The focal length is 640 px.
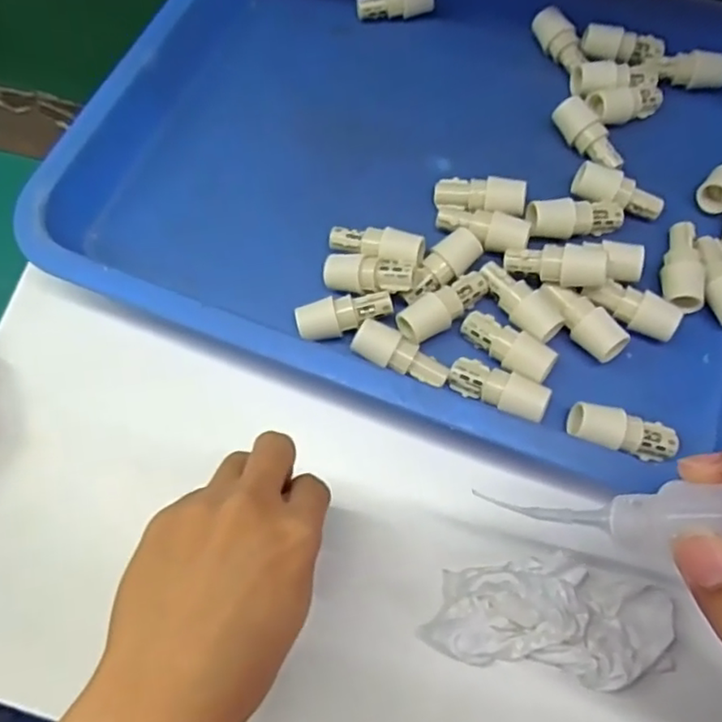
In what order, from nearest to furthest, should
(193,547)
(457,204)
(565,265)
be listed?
(193,547) < (565,265) < (457,204)

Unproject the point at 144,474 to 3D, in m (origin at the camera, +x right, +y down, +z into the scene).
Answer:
(-0.126, 0.066, 0.372)

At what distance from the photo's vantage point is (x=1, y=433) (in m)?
0.37

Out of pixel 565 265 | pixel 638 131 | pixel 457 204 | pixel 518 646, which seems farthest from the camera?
pixel 638 131

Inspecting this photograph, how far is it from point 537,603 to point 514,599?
0.01 metres

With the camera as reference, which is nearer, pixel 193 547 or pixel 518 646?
pixel 193 547

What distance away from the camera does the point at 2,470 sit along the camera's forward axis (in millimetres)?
364

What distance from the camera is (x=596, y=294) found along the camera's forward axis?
360 mm

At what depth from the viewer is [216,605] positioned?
219mm

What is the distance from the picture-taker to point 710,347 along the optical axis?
36.6cm

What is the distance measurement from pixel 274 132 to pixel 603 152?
218 millimetres

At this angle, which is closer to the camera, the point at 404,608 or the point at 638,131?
the point at 404,608

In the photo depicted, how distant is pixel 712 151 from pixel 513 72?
14.0 centimetres

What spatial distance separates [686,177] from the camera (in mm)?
404

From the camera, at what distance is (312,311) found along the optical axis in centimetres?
35.5

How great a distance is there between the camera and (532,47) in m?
0.45

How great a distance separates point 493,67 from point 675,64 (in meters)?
0.12

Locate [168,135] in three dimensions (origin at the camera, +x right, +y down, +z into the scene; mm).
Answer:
(-128, -151, 427)

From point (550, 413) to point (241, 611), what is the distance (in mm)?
204

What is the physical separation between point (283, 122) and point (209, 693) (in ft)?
1.20

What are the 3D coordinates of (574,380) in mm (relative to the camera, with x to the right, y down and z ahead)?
(118, 11, 354)

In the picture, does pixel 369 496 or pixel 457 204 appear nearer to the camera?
pixel 369 496

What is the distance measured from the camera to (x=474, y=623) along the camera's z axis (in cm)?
31.0
